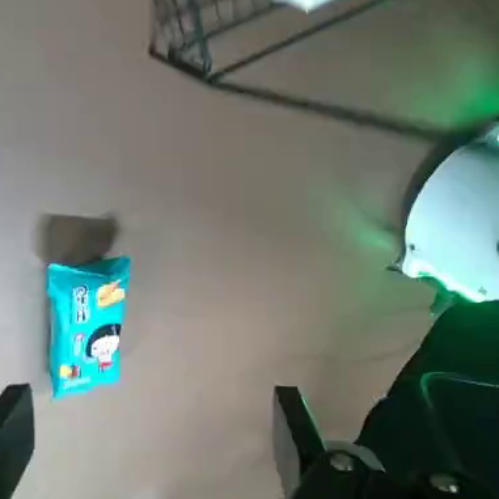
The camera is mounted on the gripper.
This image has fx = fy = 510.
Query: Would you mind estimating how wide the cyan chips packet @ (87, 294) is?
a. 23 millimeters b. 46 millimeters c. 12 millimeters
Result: b. 46 millimeters
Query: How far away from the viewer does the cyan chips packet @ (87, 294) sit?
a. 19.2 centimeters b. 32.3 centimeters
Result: b. 32.3 centimeters
